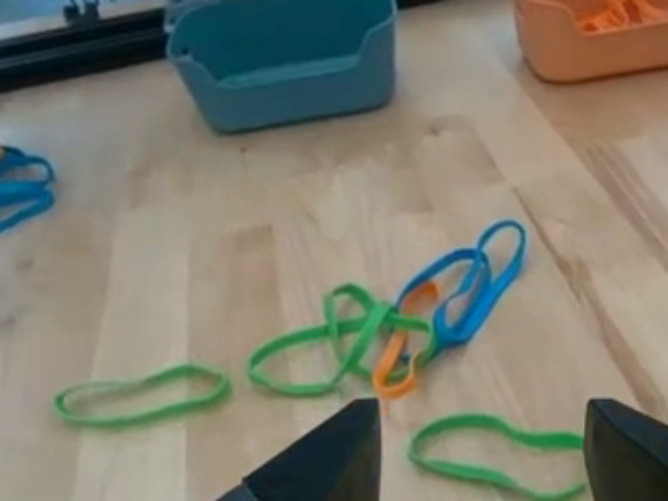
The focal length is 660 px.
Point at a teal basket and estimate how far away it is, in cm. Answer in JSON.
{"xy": [280, 53], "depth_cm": 51.0}
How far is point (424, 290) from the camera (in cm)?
32.9
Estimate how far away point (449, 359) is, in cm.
29.8
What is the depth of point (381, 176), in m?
0.407
